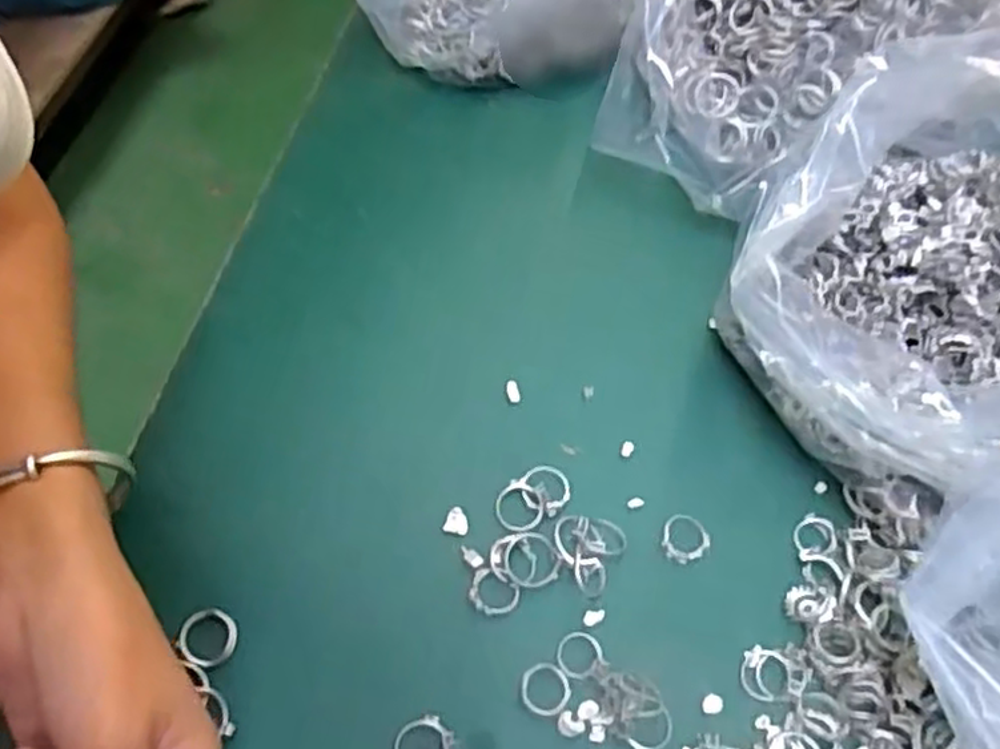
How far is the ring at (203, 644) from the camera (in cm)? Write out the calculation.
Edge pixels: (174, 638), (239, 638)
Physical size ~ 2.6 cm
Size in the image = 239 - 174 = 65 px
Focal length ~ 880 px
Depth = focal length * physical size / size in the image = 880 * 2.6 / 65 = 35.2 cm
